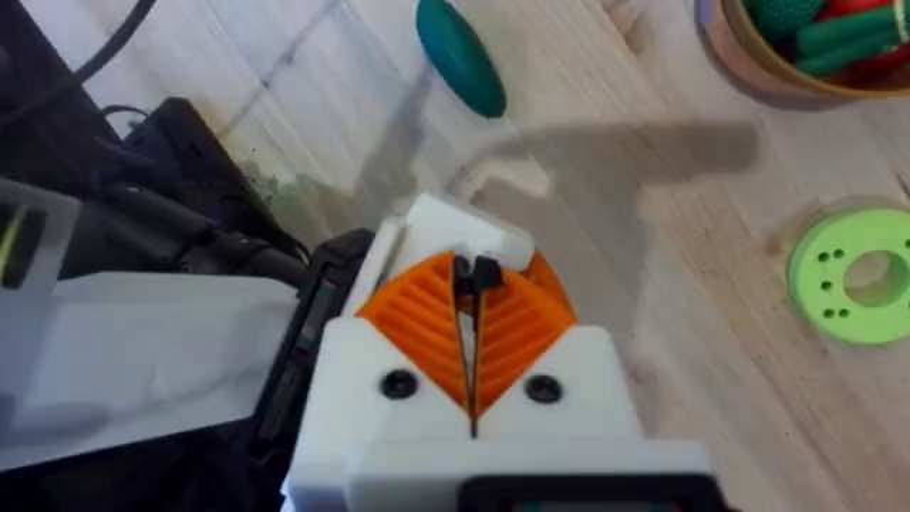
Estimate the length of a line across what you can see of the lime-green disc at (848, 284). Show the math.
Physical size ≈ 8.3 cm
Edges: (848, 212), (848, 340)
Apparent size = 340 − 212 = 128 px
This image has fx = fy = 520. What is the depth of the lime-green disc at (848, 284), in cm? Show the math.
Distance = focal length × physical size / apparent size = 520 × 8.3 / 128 = 33.7 cm
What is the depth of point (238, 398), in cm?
20.2
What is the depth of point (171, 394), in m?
0.18
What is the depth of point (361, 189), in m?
0.40
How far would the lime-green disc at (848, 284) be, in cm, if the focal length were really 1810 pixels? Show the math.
Distance = focal length × physical size / apparent size = 1810 × 8.3 / 128 = 117.4 cm
